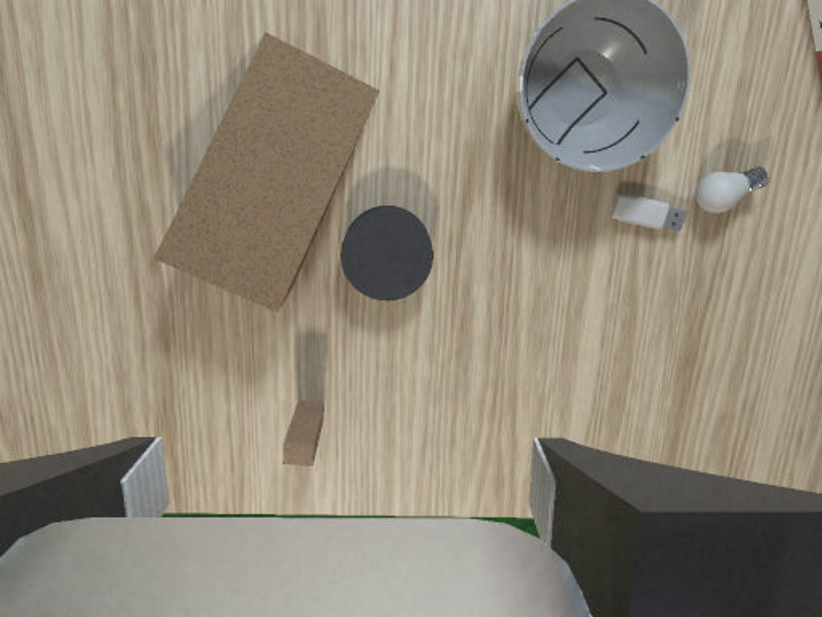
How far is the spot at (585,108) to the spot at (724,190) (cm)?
About 9 centimetres.
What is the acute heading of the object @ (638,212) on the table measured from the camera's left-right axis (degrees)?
About 13 deg.
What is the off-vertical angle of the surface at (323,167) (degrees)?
About 69 deg.
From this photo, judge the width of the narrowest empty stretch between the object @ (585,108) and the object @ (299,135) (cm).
About 7 centimetres.
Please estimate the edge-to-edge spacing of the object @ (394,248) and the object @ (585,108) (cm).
About 7 centimetres.
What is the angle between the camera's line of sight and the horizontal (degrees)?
About 73 deg.
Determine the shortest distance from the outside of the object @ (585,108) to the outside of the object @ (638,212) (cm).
About 3 centimetres.
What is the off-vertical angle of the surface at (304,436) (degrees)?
About 1 deg.
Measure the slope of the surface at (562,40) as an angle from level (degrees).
About 40 deg.
